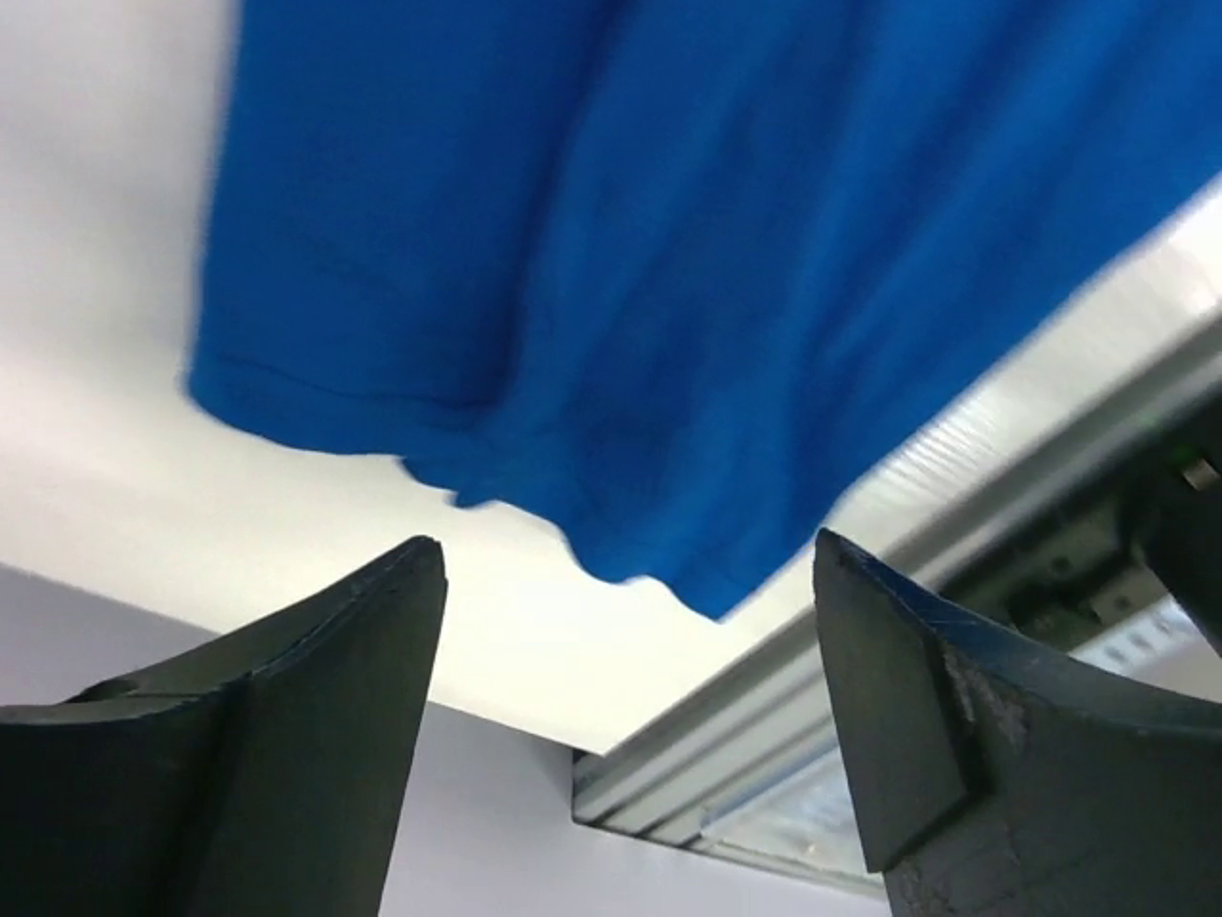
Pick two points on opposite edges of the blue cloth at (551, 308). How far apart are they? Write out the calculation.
Real size ~ 21.0 cm
Edge pixels: (203, 308), (1054, 308)
Size in the image = 1054 - 203 = 851 px
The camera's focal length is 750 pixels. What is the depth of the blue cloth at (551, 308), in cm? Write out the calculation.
Depth = focal length * real size / size in the image = 750 * 21.0 / 851 = 18.5 cm
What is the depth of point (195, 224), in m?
0.17
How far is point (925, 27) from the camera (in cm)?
15.1
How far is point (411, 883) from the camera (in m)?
0.32
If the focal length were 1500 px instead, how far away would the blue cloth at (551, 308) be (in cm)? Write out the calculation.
Depth = focal length * real size / size in the image = 1500 * 21.0 / 851 = 37.0 cm
